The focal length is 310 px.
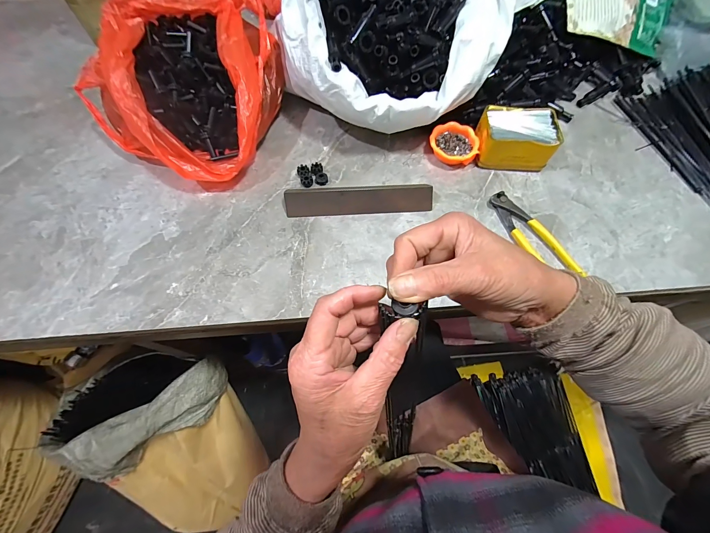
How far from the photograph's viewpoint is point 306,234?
456mm

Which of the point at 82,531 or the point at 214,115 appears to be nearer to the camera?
the point at 214,115

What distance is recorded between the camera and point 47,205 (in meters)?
0.468

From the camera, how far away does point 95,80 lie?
1.500 ft

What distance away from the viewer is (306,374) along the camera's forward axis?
0.201m

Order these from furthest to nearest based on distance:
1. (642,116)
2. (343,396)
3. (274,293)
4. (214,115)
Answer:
(642,116) → (214,115) → (274,293) → (343,396)

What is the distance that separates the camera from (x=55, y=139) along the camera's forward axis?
524 millimetres

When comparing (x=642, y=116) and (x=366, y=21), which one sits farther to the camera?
(x=642, y=116)

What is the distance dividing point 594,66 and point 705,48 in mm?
230

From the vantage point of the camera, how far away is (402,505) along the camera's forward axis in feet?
0.834

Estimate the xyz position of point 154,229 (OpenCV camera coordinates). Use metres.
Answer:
(-0.291, -0.053, 0.453)

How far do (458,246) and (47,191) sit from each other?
23.96 inches

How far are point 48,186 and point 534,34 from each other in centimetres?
85.7

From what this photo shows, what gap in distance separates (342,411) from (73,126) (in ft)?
2.183

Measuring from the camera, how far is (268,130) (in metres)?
0.535

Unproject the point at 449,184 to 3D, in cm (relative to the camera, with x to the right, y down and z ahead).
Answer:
(15.2, -13.1, 50.1)

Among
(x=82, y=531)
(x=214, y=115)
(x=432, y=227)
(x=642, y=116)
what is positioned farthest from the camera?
(x=82, y=531)

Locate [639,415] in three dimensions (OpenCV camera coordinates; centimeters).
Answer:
(24.4, 12.7, 26.8)

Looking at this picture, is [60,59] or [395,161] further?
[60,59]

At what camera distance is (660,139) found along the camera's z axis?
55.2 centimetres

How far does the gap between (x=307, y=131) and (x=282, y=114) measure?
0.062 m

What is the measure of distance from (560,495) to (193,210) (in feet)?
1.718

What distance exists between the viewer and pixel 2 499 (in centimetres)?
78.7
